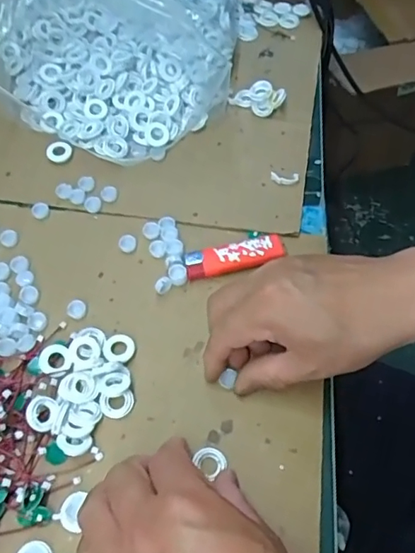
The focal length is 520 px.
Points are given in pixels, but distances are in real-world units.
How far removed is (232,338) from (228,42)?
353 mm

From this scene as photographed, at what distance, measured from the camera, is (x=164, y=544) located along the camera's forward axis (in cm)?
24.6

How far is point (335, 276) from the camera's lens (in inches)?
12.83

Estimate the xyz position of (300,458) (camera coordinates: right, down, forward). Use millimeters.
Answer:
(62, 122, 350)

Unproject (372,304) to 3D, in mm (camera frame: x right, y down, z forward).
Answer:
(98, 16, 306)

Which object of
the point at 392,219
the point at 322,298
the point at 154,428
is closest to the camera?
the point at 322,298

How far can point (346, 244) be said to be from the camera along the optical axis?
1.27 m

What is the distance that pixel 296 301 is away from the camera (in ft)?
1.03

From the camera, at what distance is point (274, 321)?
316mm

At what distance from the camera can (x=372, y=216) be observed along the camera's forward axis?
1.34 m

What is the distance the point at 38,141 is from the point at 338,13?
3.617ft

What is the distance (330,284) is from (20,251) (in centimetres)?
25.9

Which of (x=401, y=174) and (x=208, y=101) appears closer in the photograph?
(x=208, y=101)

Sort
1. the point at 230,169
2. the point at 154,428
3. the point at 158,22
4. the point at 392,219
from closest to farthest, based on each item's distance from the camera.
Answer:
the point at 154,428 < the point at 230,169 < the point at 158,22 < the point at 392,219

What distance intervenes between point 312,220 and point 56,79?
0.29 meters

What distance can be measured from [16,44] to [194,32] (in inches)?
7.58

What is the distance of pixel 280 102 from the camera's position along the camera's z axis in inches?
20.01

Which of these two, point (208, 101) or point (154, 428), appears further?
point (208, 101)

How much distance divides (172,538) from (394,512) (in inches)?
12.94

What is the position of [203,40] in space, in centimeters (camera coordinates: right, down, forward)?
(-0.4, -24.4, 53.7)

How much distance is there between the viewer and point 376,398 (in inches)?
20.08

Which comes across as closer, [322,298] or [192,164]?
[322,298]

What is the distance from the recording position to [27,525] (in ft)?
1.09
